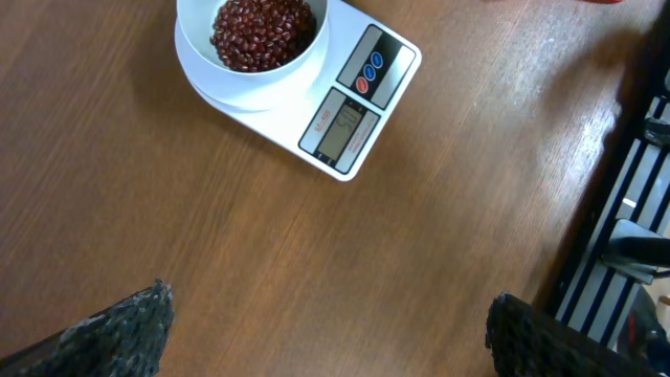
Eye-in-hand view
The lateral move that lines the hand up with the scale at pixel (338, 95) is 0.003 m right.
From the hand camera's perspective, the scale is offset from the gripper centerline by 0.009 m up.
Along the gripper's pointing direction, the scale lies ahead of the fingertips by 0.262 m.
